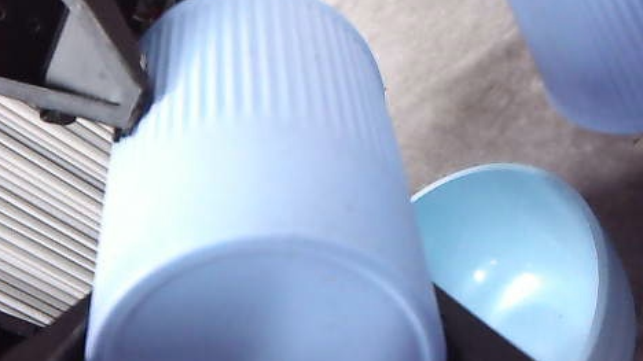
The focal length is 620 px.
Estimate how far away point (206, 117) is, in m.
0.10
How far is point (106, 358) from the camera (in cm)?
8.9
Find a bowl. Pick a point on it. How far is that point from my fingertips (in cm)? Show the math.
Where the fingertips would meet: at (264, 307), depth ≈ 12.3 cm
Bowl: at (518, 249), depth ≈ 26.1 cm
Forward = object depth − fingertip depth = 26.1 − 12.3 = 13.8 cm
Right of the fingertips ≈ 10.8 cm
Down from the fingertips ≈ 0.8 cm
Distance = √(forward² + right² + down²) = √(13.8² + 10.8² + 0.8²) = 17.5 cm
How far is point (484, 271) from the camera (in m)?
0.27
